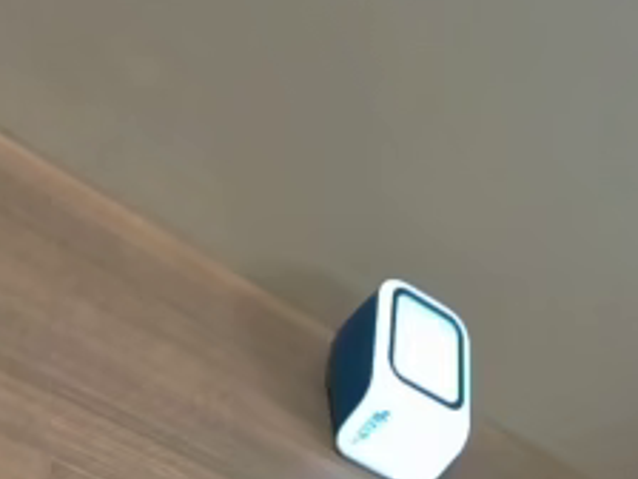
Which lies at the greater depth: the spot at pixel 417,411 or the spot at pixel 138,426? The spot at pixel 417,411 lies farther out.
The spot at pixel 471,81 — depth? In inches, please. About 26.3 in.
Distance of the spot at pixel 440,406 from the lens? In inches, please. Close to 25.5 in.
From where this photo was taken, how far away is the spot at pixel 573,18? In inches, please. Estimated at 25.6 in.
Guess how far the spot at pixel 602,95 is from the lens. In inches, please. 26.7 in, roughly.
